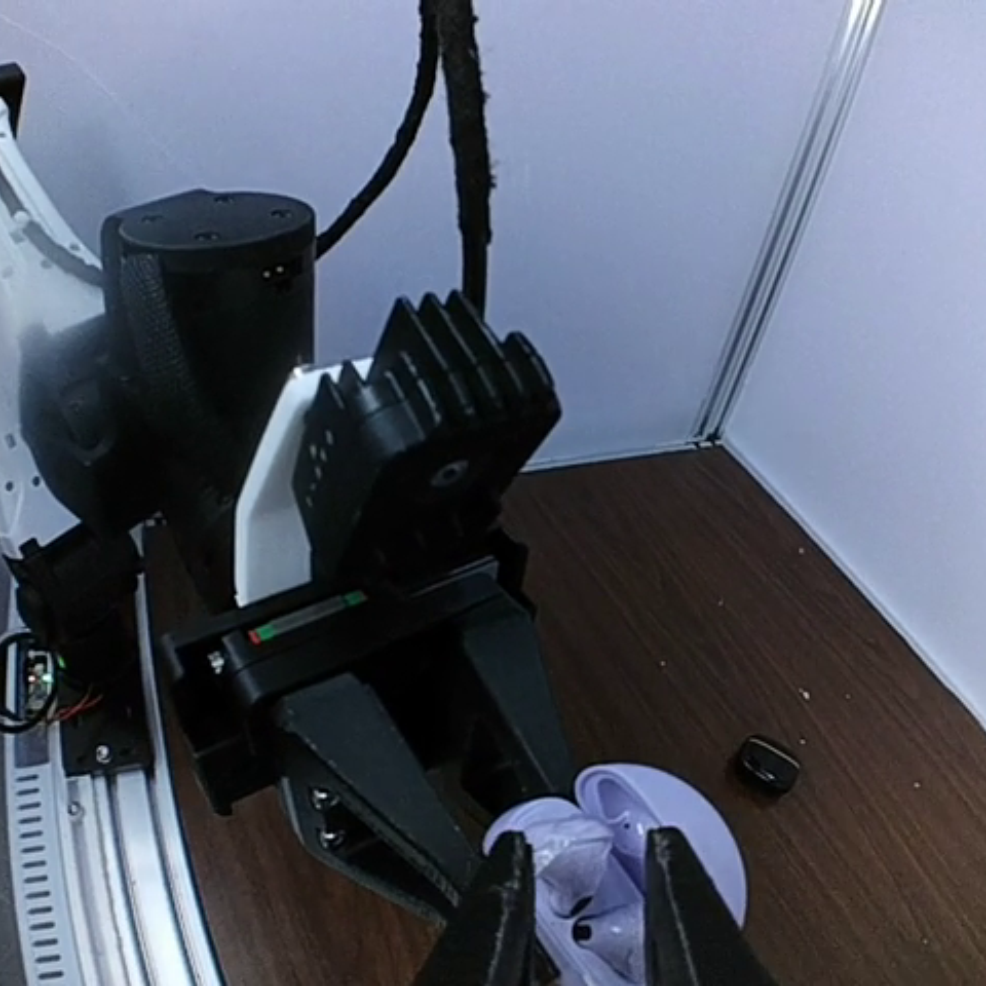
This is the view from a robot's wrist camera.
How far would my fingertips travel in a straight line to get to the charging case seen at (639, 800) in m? 0.032
